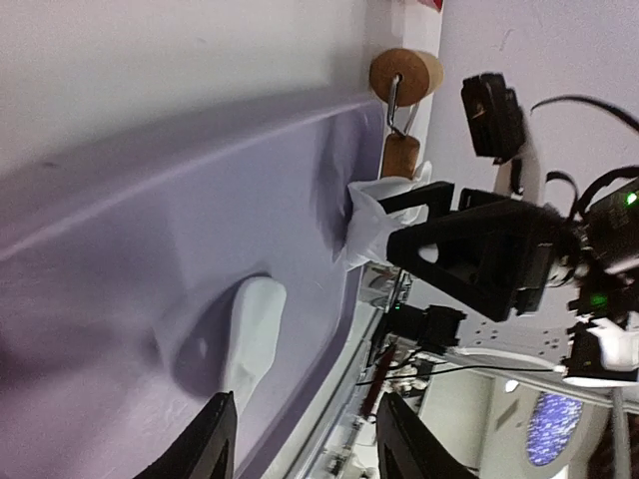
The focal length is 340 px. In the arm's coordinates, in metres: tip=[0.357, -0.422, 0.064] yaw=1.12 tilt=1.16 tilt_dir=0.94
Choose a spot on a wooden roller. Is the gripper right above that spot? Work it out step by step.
Wooden roller: pixel (404, 76)
Where the gripper would land: (187, 349)
Gap right in the picture ≈ 0.182 m
Gap up in the picture ≈ 0.066 m
Picture right, in the arm's axes = (cos(yaw), sin(yaw)) = (cos(1.12), sin(1.12)) = (0.436, 0.900)
Picture up, in the arm's axes = (-sin(yaw), cos(yaw)) = (-0.900, 0.436)
Move = gap right × picture right + gap up × picture up = 0.182 × (0.436, 0.900) + 0.066 × (-0.900, 0.436) = (0.020, 0.193) m
Target = tip + move = (0.357, -0.422) + (0.020, 0.193) = (0.377, -0.229) m
Length of the move = √(0.020² + 0.193²) = 0.194 m
Lined up (within 0.02 m)? 0.194 ≥ 0.02, so no
